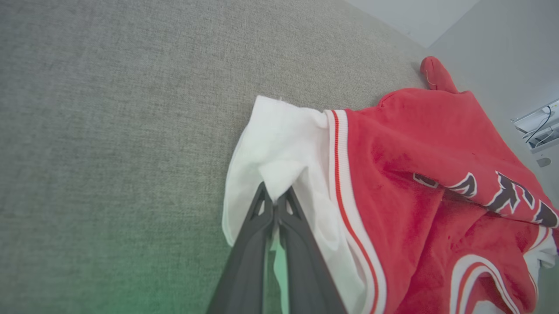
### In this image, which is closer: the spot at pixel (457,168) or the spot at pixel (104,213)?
When the spot at pixel (457,168) and the spot at pixel (104,213) are compared by distance to the camera, the closer is the spot at pixel (104,213).

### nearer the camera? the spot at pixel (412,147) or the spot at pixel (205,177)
Weighing the spot at pixel (412,147) against the spot at pixel (205,177) for camera distance, the nearer is the spot at pixel (205,177).

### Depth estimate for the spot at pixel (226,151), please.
The depth of the spot at pixel (226,151) is 11.4 cm.

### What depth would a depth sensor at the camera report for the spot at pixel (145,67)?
The depth of the spot at pixel (145,67) is 11.6 cm.

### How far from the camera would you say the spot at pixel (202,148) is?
Relative to the camera, the spot at pixel (202,148) sits at a depth of 11.0 cm.

